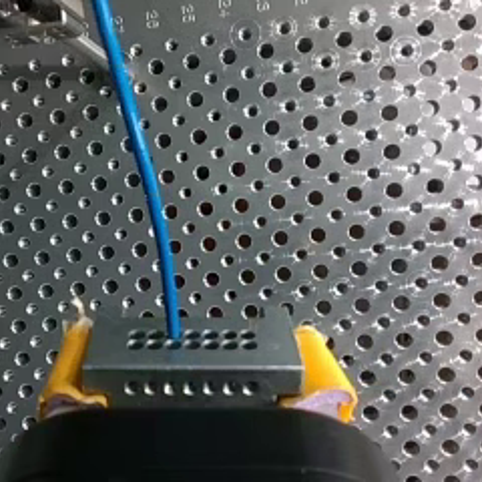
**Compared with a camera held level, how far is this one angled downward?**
83 degrees.

